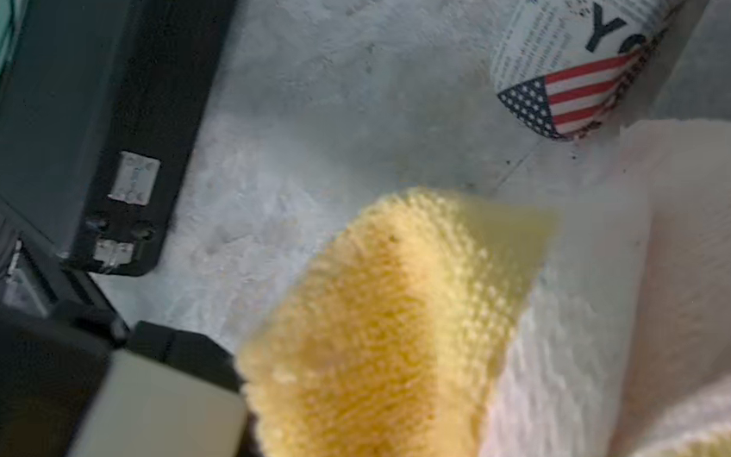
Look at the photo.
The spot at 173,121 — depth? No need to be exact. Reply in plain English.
The spot at 173,121 is at a depth of 49 centimeters.
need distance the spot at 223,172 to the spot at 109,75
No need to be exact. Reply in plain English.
The spot at 109,75 lies at a distance from the spot at 223,172 of about 9 centimeters.
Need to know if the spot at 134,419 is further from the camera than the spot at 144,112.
No.
